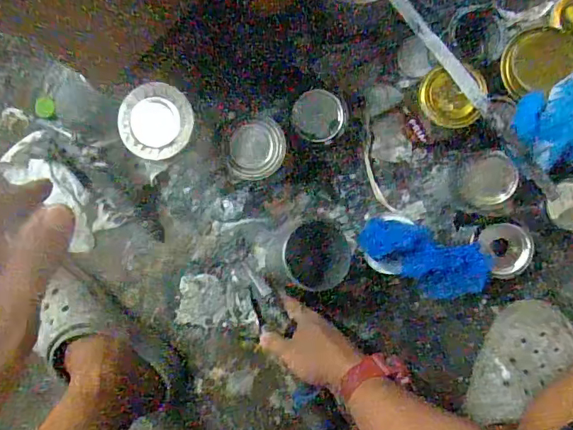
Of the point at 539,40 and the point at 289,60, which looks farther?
the point at 289,60

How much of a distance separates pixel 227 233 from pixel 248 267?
0.191 ft

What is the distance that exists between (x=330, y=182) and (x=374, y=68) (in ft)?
0.536

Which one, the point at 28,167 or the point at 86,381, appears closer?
the point at 86,381

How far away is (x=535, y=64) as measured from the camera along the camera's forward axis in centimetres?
52.0

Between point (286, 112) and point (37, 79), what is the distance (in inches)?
14.42

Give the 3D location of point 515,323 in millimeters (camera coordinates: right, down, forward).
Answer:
(292, 138, 580)

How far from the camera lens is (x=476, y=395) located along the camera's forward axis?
0.584 m

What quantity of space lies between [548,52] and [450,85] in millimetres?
129

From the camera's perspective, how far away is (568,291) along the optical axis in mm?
574

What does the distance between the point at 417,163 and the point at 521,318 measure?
0.241 m

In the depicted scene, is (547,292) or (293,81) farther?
(293,81)

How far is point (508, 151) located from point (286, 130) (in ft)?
0.964

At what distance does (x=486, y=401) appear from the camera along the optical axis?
57.8cm

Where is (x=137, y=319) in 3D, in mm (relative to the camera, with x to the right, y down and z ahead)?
(-206, 145, 657)

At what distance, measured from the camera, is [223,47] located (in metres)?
0.644

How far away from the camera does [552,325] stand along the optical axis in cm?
56.8

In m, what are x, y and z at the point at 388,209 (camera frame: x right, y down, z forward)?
(0.140, -0.007, 0.630)

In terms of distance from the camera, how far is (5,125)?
0.693 metres

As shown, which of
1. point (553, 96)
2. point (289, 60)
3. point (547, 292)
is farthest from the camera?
point (289, 60)

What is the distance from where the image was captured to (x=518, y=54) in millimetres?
525

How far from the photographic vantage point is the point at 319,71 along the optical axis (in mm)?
632

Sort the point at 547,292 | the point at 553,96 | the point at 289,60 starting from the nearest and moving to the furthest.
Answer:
1. the point at 553,96
2. the point at 547,292
3. the point at 289,60
